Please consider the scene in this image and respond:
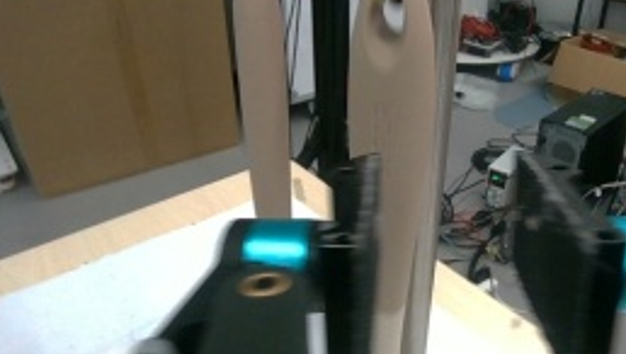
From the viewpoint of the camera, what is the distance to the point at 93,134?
195.6cm

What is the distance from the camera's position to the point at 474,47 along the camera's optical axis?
2743 mm

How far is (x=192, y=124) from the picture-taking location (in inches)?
83.59

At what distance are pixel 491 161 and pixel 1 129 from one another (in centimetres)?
191.5

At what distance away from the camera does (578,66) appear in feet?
7.720

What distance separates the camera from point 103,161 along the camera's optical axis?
2007 millimetres

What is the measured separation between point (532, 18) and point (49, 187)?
261.9cm

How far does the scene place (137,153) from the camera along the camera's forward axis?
2.058m

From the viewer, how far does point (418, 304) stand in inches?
9.41

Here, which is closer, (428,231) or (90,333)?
(428,231)

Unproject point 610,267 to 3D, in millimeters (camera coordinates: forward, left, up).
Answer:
(68, -41, -13)

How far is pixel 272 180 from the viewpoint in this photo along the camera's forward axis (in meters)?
0.191

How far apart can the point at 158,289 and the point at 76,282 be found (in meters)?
0.092

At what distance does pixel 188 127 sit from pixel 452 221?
1073 millimetres

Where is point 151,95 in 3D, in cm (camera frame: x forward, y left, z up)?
(199.5, 56.4, 29.1)

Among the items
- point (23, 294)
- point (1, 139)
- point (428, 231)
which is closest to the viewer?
point (428, 231)

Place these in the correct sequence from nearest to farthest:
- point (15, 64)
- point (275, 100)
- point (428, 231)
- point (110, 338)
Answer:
point (275, 100)
point (428, 231)
point (110, 338)
point (15, 64)

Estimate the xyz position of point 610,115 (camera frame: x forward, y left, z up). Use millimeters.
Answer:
(1573, -955, 200)

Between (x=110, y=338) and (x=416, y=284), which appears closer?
(x=416, y=284)

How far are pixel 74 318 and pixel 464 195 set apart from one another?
4.939 feet

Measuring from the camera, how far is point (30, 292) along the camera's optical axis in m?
0.610

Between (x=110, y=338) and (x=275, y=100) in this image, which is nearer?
(x=275, y=100)

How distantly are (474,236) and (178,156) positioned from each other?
1.182 m
